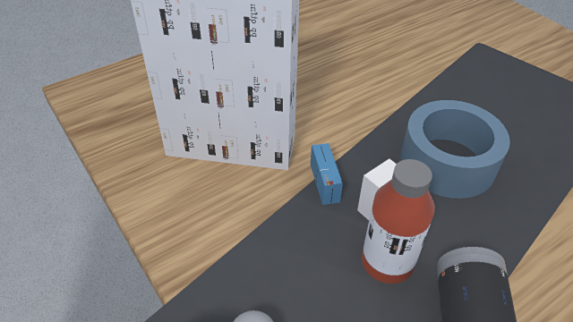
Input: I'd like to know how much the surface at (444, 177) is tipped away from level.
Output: About 90°.
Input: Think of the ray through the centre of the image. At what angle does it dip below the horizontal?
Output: About 46°.
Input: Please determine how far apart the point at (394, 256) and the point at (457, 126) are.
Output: About 221mm.
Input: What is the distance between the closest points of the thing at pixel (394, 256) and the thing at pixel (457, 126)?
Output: About 79mm.
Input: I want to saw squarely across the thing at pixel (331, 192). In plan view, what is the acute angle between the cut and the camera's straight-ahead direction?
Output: About 79°.
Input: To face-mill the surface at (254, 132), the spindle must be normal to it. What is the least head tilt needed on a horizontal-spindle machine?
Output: About 0°.
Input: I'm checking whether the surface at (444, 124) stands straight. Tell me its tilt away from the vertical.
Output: About 0°.
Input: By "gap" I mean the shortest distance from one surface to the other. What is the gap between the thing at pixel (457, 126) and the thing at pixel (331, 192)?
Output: About 84mm.
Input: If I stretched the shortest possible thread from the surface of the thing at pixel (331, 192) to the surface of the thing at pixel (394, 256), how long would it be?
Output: About 57mm.
